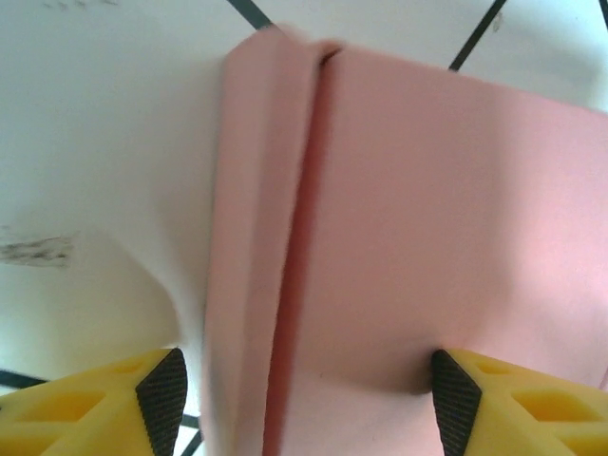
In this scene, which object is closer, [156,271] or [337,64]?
[337,64]

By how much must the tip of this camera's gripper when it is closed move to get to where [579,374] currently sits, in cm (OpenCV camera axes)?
(8.4, 1.0, 2.0)

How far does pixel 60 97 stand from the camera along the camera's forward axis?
73 mm

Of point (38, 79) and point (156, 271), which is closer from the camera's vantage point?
point (38, 79)

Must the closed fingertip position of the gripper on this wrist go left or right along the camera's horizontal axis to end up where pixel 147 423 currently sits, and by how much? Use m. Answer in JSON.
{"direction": "left", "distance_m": 0.032}

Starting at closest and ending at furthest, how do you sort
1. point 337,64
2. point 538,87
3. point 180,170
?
point 337,64 → point 180,170 → point 538,87

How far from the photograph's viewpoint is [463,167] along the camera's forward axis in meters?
0.071

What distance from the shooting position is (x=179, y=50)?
8.0cm

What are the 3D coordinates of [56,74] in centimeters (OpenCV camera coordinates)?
(-4.7, -3.0, 7.2)

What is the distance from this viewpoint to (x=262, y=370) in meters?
0.068

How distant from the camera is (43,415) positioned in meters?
0.066

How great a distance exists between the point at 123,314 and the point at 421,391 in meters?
0.074

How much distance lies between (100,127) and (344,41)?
6.2cm

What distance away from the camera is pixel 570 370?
11.1 cm

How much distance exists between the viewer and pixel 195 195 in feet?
0.299

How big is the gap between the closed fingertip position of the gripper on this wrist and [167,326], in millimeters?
38

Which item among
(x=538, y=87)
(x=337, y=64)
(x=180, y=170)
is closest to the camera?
(x=337, y=64)

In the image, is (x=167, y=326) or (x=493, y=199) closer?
(x=493, y=199)

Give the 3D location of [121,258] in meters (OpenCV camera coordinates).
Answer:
(-0.043, 0.007, 0.088)

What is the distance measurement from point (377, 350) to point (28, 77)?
8.6cm

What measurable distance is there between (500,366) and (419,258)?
0.097ft

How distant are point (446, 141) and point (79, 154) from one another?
0.073 metres

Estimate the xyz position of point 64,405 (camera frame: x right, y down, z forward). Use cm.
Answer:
(-4.5, 3.3, 7.0)

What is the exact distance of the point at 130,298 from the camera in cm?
9.2

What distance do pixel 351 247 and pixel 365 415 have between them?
39mm

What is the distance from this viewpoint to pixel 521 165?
77 mm

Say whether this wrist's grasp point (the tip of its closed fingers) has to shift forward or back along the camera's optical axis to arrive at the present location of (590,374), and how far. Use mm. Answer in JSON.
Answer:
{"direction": "forward", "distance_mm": 23}
